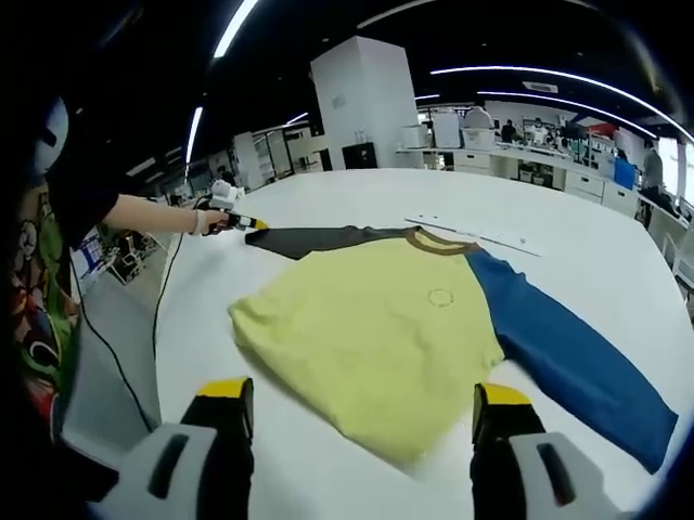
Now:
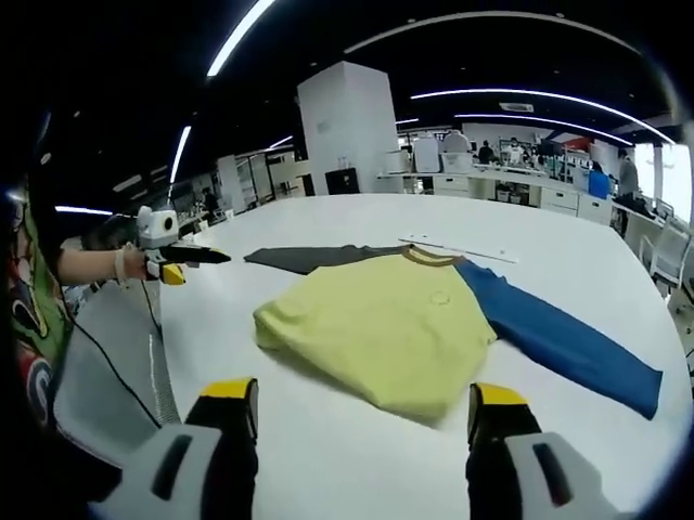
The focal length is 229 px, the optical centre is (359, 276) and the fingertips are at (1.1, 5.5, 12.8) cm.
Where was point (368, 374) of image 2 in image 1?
[338, 394]
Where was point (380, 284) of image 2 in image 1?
[372, 275]
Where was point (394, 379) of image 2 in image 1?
[369, 403]
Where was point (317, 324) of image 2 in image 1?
[291, 325]
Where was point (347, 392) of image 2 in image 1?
[315, 413]
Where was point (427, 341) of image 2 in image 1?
[418, 356]
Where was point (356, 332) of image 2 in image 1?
[332, 337]
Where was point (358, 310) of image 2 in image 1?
[341, 308]
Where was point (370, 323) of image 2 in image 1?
[350, 327]
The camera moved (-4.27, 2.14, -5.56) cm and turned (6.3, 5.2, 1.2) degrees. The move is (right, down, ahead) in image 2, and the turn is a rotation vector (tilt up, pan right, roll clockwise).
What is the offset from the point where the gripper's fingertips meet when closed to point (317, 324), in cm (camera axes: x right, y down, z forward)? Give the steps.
In image 1: (291, 325)
Lens distortion: small
With the camera's turn undone = (291, 325) rotated by (-6.3, -5.2, -1.2) degrees = (267, 356)
Shift in x = 267 − 317 = -50 px
Pixels from centre = 267 − 359 = -92 px
Depth = (focal length × move right − pixels from centre × move ahead) ÷ shift = (229 × (-4.27) − (-92) × (-5.56)) ÷ (-50) = (-977.83 − 511.52) ÷ (-50) = -1489.35 ÷ (-50) = 29.8 cm
Right of the camera ≈ -5.7 cm
Down from the camera ≈ 6.4 cm
From the fingertips = (right, down, depth) − fingertips = (-5.7, 6.4, 29.8) − (1.1, 5.5, 12.8) = (-6.8, 0.9, 17.0) cm
Would the fingertips close on that exact spot? no
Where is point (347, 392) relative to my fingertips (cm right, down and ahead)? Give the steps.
In image 1: (315, 413)
Lens distortion: too large to triangulate
Depth by eye ≈ 21.5 cm
Right of the camera ≈ -1.3 cm
Down from the camera ≈ 12.0 cm
From the fingertips = (right, down, depth) − fingertips = (-1.3, 12.0, 21.5) − (1.1, 5.5, 12.8) = (-2.4, 6.5, 8.7) cm
Would the fingertips close on that exact spot? no
